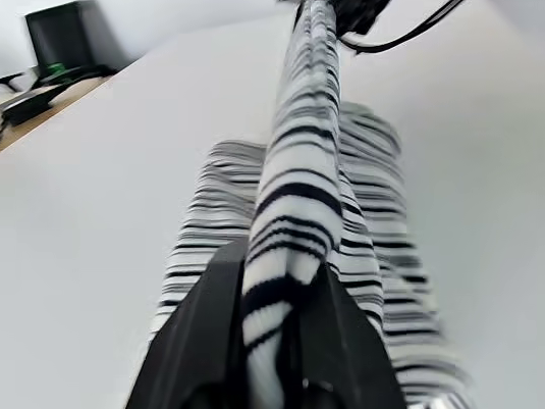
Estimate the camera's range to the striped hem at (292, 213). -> 0.064 meters from the camera.
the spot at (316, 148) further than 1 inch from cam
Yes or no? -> yes
